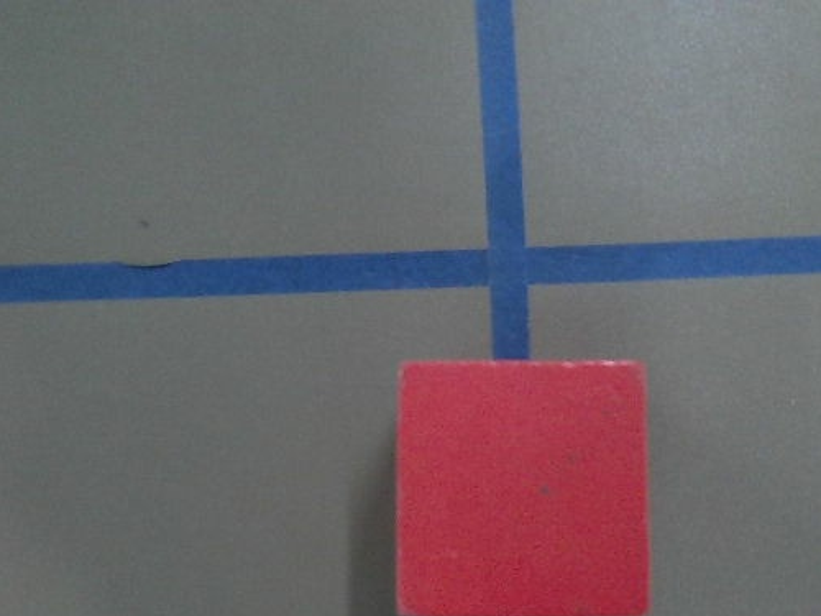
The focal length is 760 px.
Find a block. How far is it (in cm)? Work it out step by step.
Position in the image: (522, 524)
Edge pixels: (398, 490), (646, 490)
Apparent span = 646 − 398 = 248 px
Real span ≈ 4.9 cm
Depth = focal length × real span / apparent span = 760 × 4.9 / 248 = 15.0 cm
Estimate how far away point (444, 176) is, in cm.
20.3
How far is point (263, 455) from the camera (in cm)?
20.1
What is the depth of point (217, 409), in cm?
20.1
